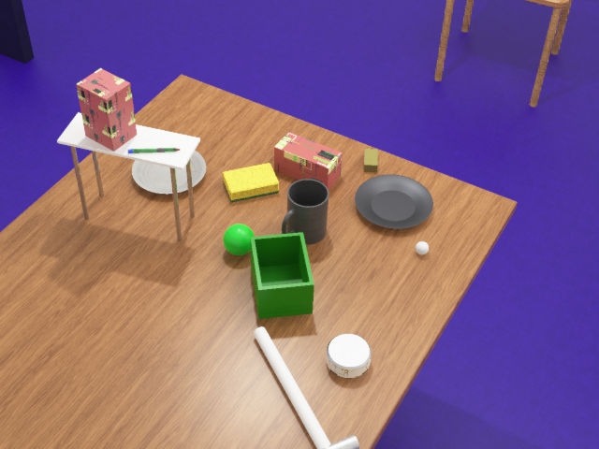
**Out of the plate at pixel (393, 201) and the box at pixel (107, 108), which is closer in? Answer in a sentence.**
I'd say the box.

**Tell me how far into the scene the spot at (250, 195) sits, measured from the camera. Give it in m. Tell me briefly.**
2.06 m, roughly.

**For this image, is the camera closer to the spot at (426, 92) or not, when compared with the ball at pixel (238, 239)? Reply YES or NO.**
NO

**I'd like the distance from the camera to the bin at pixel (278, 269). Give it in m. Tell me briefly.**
Depth: 1.92 m.

